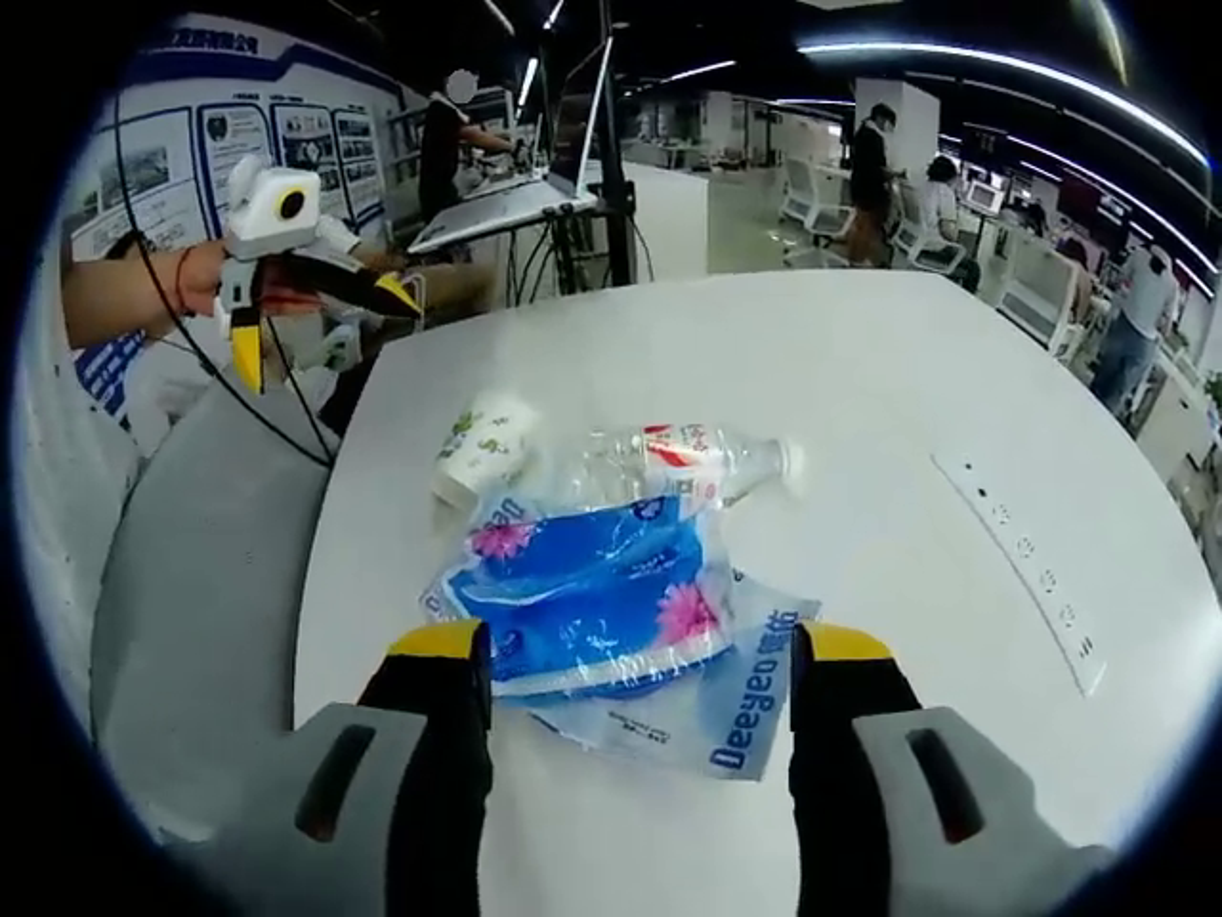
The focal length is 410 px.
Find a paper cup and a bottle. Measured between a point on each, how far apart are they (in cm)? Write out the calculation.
Paper cup: at (485, 449), depth: about 27.1 cm
Bottle: at (707, 463), depth: about 25.2 cm
Offset in the image plane: about 15.0 cm
Depth offset = 27.1 - 25.2 = 1.9 cm
Distance = sqrt(offset in the image plane^2 + depth offset^2) = sqrt(15.0^2 + 1.9^2) = 15.1 cm
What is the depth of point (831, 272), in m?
0.654
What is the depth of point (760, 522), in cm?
27.6
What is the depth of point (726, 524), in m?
0.278
